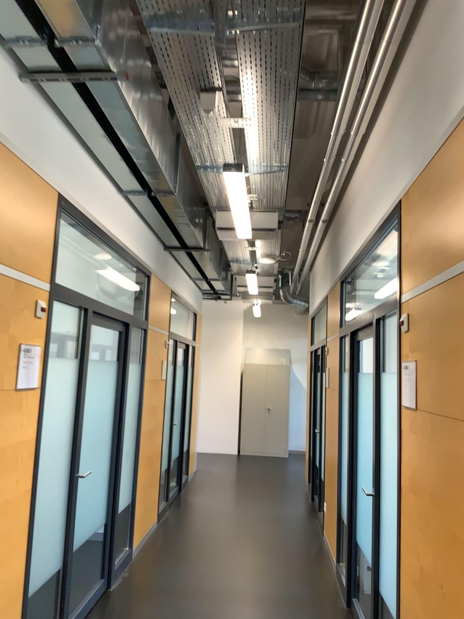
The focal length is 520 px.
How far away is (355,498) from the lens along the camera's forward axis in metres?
3.88

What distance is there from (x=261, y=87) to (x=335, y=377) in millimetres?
2608

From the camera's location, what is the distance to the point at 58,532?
2938 mm

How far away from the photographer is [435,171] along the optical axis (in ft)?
6.88

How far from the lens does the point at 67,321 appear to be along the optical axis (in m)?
3.02

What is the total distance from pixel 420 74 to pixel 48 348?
225cm

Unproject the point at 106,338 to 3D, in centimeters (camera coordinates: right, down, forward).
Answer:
(-92, 26, 380)

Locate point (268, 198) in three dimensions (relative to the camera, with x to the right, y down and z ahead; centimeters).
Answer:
(32, -90, 443)

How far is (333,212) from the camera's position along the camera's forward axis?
15.9 ft

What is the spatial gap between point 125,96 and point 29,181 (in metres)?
0.62

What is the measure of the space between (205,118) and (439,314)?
180cm

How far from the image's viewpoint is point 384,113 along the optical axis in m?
3.01

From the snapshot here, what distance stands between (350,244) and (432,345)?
2.23m

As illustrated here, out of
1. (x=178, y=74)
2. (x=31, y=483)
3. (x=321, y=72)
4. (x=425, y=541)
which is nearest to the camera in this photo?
(x=425, y=541)

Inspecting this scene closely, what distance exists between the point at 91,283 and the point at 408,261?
2.04m

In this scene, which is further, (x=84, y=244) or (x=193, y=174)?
(x=193, y=174)

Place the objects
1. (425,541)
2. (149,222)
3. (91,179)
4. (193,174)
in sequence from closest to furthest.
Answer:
(425,541), (91,179), (193,174), (149,222)

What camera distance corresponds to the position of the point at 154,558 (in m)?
4.56

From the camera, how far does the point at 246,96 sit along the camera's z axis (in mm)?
2883

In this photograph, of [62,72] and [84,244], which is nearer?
[62,72]

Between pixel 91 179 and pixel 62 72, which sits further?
pixel 91 179

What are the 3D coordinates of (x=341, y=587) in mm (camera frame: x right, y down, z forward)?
(877, 2276, 4133)

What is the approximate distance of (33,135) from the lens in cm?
244
